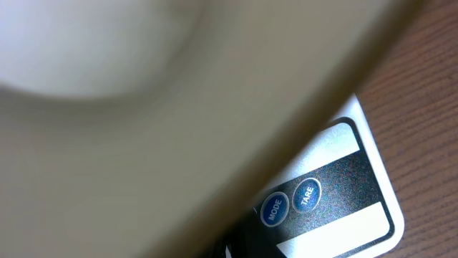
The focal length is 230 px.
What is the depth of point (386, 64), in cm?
11.2
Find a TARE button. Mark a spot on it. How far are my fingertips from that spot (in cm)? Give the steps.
Where the fingertips would meet: at (228, 211), depth ~ 9.5 cm
TARE button: at (308, 193), depth ~ 9.5 cm
Forward = object depth - fingertip depth = 9.5 - 9.5 = 0.0 cm
Right of the fingertips ~ 3.3 cm
Down from the fingertips ~ -0.8 cm
Distance = sqrt(forward**2 + right**2 + down**2) = sqrt(0.0**2 + 3.3**2 + (-0.8)**2) = 3.4 cm
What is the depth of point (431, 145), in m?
0.110
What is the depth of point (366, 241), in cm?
9.7
